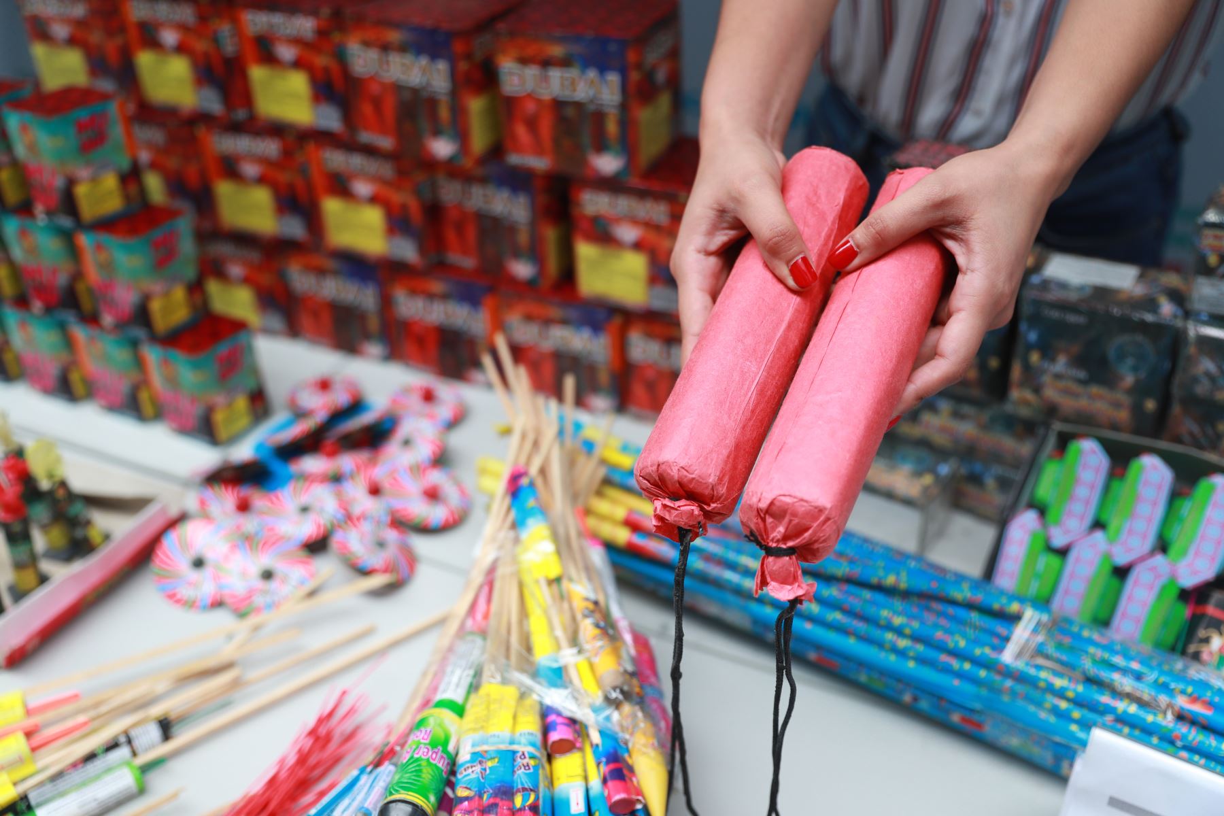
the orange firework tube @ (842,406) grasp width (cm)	5.3
